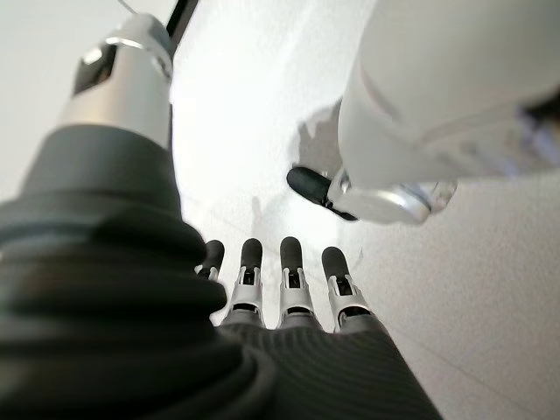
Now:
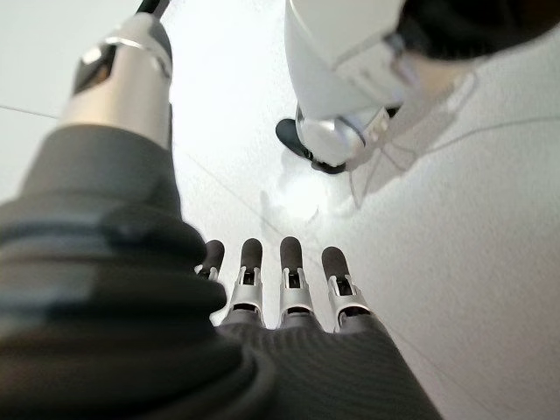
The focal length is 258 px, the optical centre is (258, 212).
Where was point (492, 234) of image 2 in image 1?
[545, 259]
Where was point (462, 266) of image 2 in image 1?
[522, 297]
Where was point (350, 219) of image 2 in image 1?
[394, 265]
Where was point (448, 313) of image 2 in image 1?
[516, 349]
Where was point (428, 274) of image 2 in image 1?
[488, 311]
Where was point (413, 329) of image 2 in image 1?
[483, 373]
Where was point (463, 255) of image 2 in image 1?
[521, 285]
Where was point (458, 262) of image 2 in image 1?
[517, 295]
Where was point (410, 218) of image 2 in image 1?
[459, 255]
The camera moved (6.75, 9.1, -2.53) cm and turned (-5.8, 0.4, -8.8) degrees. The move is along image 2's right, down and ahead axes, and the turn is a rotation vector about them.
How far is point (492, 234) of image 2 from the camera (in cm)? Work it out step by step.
In image 1: (545, 259)
Lens distortion: too large to triangulate
Depth by eye ≈ 59.5 cm
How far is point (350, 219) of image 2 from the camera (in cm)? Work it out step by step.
In image 1: (394, 265)
Lens distortion: small
With the camera's turn undone = (394, 265) rotated by (5.8, -0.4, 8.8) degrees = (382, 258)
Parallax in y = 258 − 219 = 39 px
Pixels from centre = 258 − 212 = 46 px
Depth = (focal length × move down − pixels from centre × move ahead) ÷ parallax = (258 × 9.1 − 46 × (-2.53)) ÷ 39 = (2347.8 − (-116.38)) ÷ 39 = 2464.18 ÷ 39 = 63.2 cm
